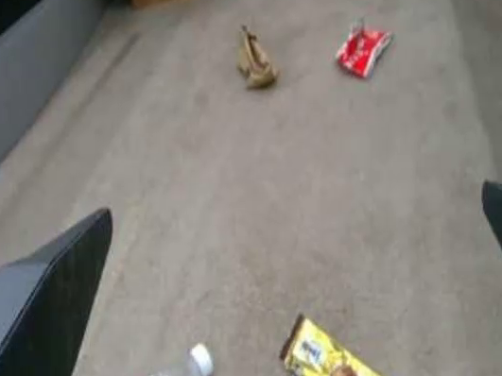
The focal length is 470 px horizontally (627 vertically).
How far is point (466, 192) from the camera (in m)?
0.700
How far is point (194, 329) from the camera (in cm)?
65.4
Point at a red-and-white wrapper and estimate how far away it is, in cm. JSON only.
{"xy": [357, 56], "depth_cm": 103.4}
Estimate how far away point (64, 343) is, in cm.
9.7
